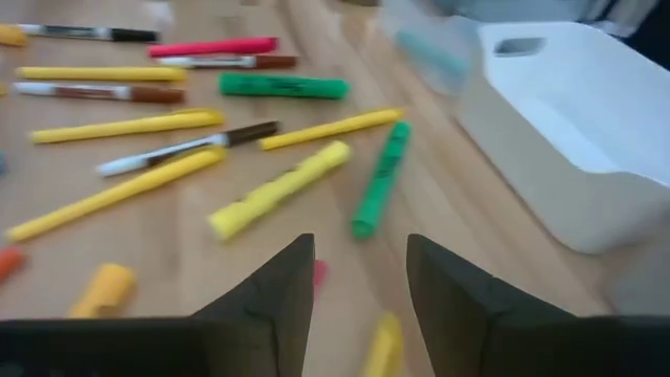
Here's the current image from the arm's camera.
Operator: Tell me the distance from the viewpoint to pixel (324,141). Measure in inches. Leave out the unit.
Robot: 11.5
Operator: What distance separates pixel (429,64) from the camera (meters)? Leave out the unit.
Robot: 0.356
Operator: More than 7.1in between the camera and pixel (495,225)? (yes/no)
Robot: Yes.
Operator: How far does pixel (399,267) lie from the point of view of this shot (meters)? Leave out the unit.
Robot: 0.223
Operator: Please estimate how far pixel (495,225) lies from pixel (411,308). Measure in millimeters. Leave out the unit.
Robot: 100
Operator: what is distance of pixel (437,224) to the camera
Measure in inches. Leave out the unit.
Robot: 9.8
